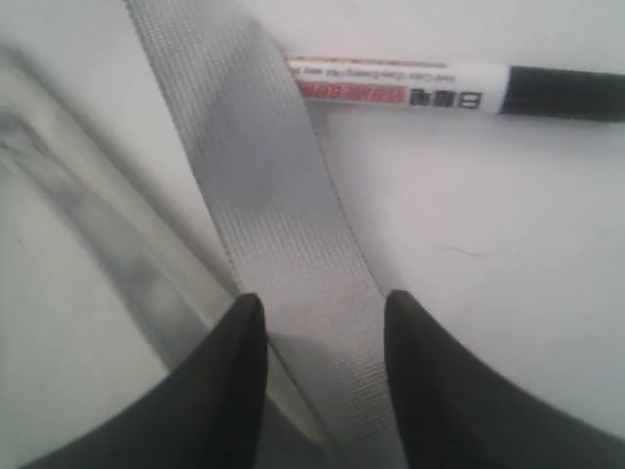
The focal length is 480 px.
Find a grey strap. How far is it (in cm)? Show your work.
Location: (237, 109)
Edges: (225, 249), (339, 202)
Apparent span = sqrt((339 - 225)^2 + (249 - 202)^2) = 123 px
Real span ≈ 3.4 cm
Depth = focal length * real span / apparent span = 480 * 3.4 / 123 = 13.3 cm
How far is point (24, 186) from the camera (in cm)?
16.6
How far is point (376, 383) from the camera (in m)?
0.131
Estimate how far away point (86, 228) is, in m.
0.162
